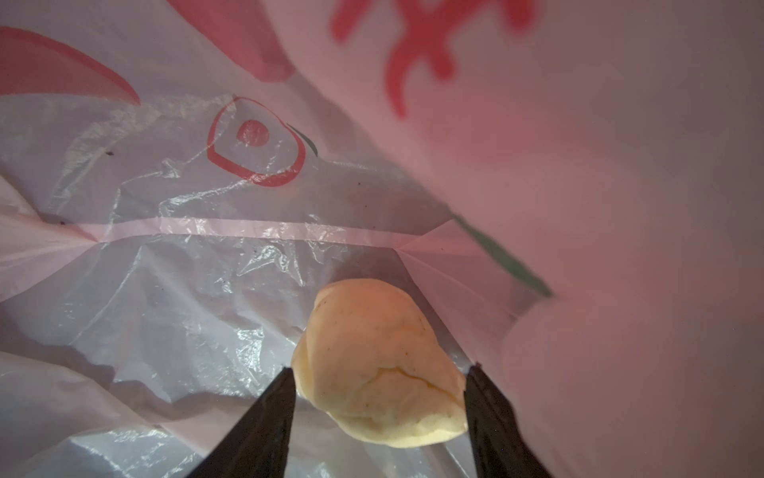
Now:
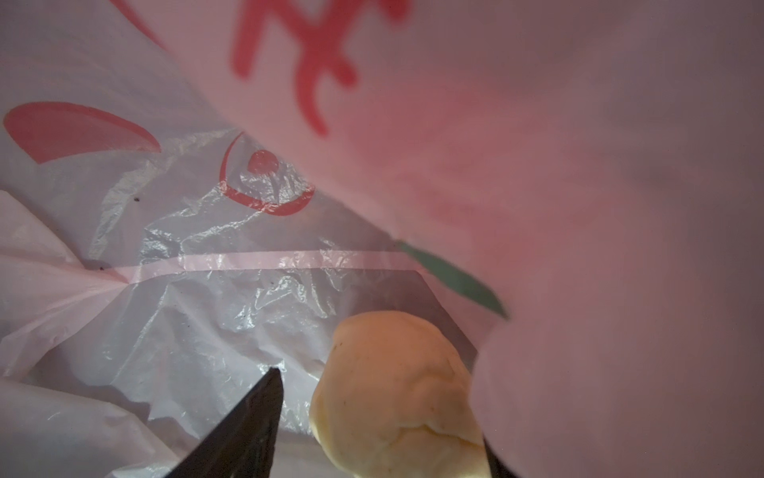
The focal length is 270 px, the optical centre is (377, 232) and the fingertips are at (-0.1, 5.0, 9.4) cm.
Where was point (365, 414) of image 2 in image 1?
[345, 360]
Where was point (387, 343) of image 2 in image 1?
[367, 302]
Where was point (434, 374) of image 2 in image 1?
[408, 327]
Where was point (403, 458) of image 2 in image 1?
[379, 395]
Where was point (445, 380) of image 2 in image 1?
[417, 333]
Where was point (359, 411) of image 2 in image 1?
[340, 357]
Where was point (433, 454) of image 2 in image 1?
[404, 392]
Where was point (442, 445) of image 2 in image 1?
[412, 385]
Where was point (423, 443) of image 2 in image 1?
[397, 383]
